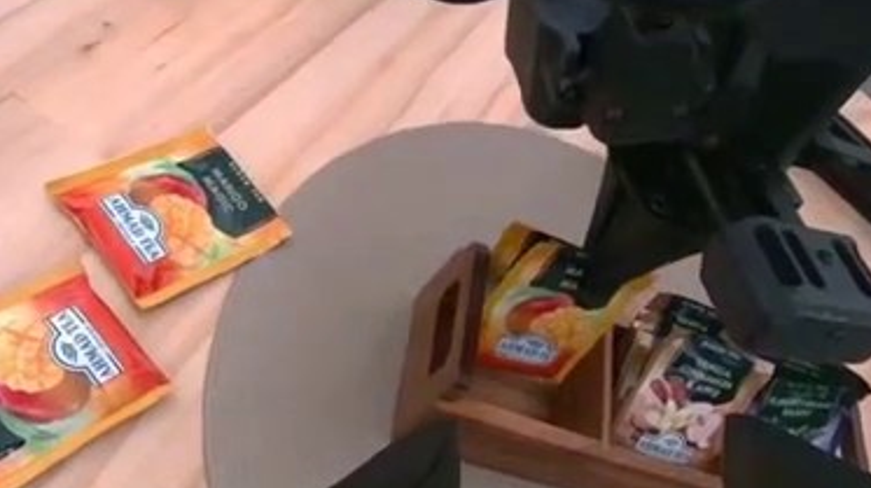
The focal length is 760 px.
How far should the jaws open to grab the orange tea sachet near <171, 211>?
~2.9 in
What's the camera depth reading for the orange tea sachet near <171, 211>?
~12.7 in
